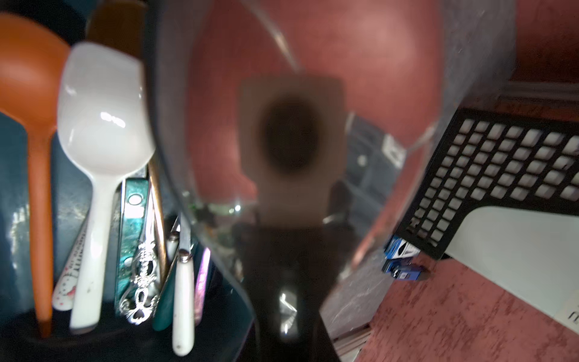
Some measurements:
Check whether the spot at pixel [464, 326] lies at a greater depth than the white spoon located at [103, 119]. yes
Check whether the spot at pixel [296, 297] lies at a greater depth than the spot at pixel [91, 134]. no
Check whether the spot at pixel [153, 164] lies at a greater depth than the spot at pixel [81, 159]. yes
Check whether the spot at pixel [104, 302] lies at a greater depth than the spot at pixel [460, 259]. no
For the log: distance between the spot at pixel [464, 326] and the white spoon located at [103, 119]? 29.7 inches
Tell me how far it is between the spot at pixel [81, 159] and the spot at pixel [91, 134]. 0.6 inches
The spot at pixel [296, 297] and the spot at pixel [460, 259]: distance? 16.5 inches
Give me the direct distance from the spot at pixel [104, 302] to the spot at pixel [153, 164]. 4.4 inches
